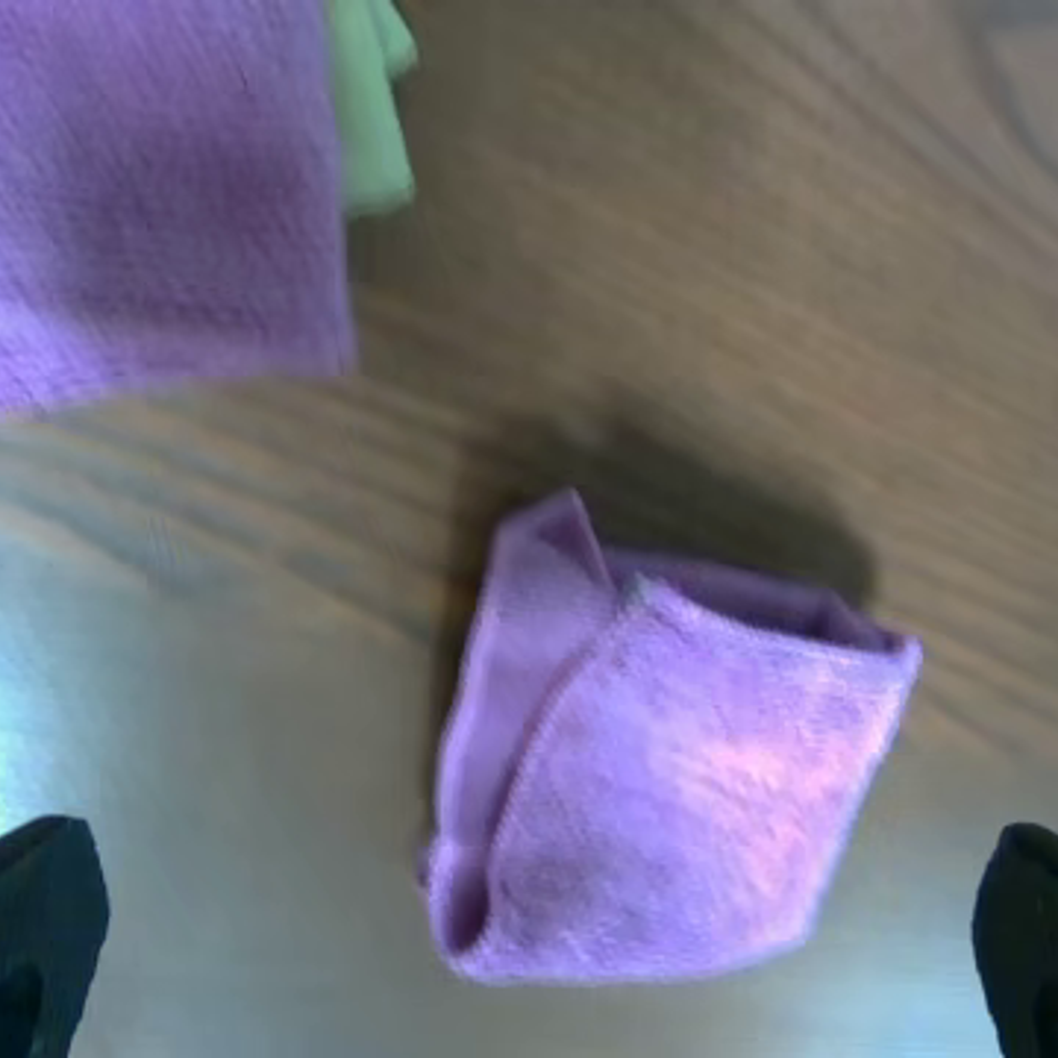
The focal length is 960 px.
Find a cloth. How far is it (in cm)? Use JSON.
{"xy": [683, 692], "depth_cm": 24.1}
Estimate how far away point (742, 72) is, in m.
0.29
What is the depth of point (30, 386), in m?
0.18
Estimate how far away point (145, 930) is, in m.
0.26
